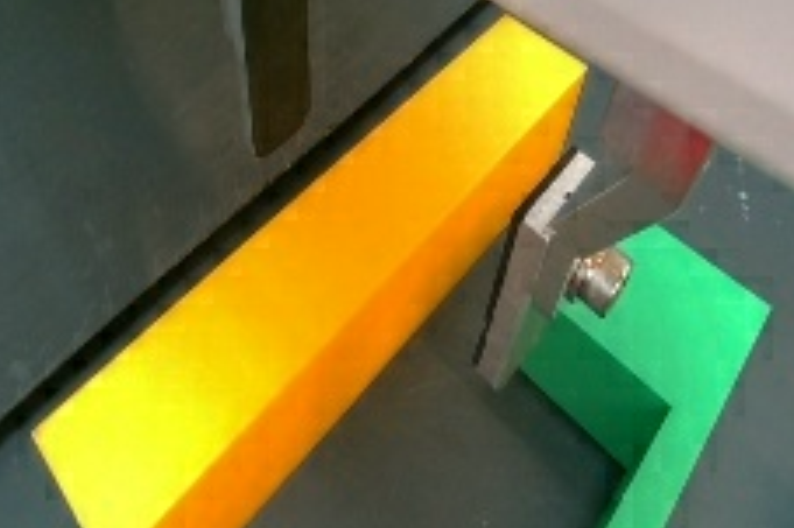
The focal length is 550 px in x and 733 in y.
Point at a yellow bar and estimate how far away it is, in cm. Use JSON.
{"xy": [176, 442], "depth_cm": 13.3}
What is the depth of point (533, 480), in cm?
16.8
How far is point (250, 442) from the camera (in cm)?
14.0
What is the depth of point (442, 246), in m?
0.18
